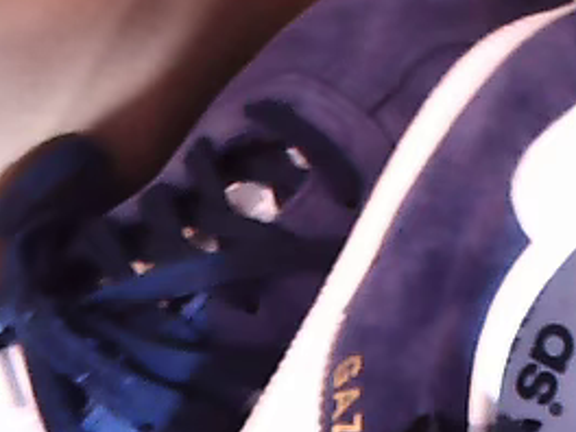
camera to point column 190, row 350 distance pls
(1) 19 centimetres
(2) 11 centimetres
1
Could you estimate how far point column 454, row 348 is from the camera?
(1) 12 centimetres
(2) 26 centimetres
1
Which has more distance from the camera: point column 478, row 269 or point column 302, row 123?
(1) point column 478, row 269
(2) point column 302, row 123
2
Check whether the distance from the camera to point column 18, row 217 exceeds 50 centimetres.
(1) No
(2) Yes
1
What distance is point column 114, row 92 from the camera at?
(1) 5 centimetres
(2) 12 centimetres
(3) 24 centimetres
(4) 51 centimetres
3
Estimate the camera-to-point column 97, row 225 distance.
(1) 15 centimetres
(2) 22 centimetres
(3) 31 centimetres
2
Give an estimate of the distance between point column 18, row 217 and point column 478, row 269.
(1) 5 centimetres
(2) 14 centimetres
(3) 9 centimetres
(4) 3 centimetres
2
